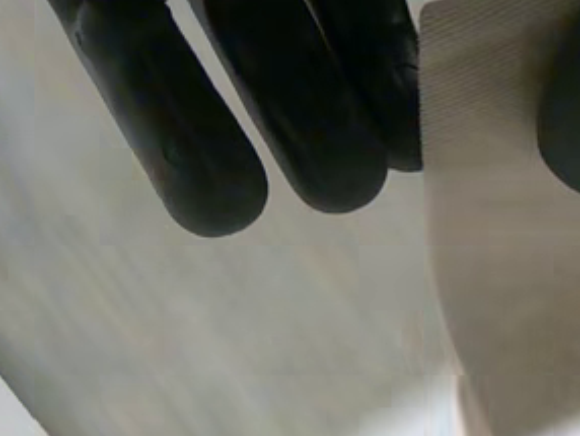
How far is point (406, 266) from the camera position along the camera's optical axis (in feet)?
2.08

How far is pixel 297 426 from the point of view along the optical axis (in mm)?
662

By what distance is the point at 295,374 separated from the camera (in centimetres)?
65.6

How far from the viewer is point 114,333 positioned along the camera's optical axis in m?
0.67

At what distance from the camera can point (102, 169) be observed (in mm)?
647

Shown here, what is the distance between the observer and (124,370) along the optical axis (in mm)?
671

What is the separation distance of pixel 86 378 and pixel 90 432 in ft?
0.15

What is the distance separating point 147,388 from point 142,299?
2.92 inches

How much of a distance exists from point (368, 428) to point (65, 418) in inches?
9.63

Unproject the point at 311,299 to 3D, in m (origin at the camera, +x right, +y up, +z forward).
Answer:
(0.019, -0.065, 0.645)

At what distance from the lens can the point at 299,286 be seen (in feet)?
2.12

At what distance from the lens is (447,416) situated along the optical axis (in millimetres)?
541

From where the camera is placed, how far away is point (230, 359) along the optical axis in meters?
0.66

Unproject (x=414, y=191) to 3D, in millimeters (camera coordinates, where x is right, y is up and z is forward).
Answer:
(99, 21, 625)

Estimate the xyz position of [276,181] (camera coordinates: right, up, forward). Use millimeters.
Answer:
(-8, 29, 634)
